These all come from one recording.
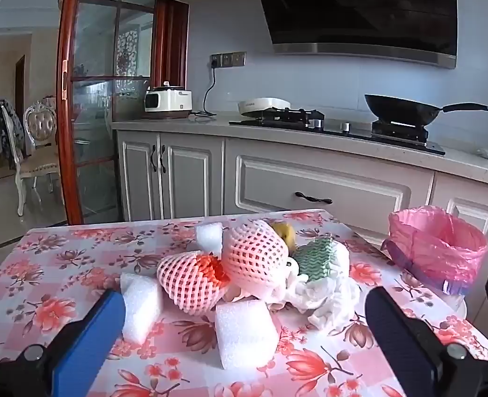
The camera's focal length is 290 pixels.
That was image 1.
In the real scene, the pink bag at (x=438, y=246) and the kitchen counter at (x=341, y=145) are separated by 45.7 centimetres, point to point.
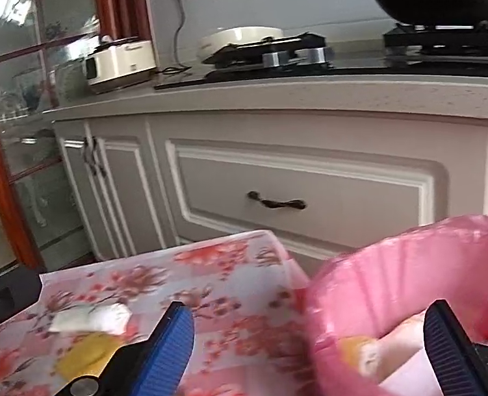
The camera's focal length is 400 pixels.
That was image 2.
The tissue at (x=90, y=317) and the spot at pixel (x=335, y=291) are 27.0 centimetres apart.
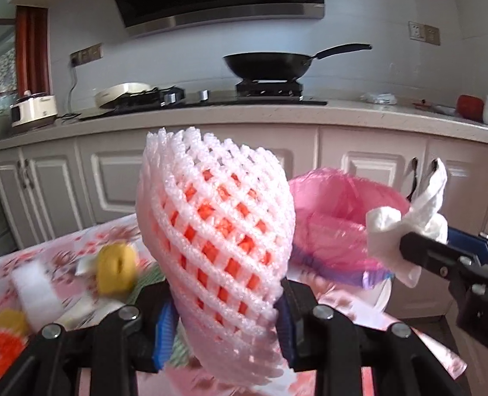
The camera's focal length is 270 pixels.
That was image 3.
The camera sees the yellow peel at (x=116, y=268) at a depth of 30.6 centimetres.
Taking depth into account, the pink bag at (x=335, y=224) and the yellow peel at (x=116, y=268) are 28.6 centimetres apart.
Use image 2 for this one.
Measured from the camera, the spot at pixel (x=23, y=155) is 155.8 centimetres away.
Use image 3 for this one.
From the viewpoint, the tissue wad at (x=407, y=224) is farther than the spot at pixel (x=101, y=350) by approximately 8.7 centimetres.
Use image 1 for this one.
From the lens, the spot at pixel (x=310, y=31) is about 119.2 centimetres away.
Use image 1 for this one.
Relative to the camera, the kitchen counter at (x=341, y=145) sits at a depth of 81.8 centimetres.
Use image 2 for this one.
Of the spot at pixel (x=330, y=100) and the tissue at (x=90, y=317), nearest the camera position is the tissue at (x=90, y=317).
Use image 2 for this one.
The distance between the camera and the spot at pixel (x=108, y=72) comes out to 142.1 centimetres.
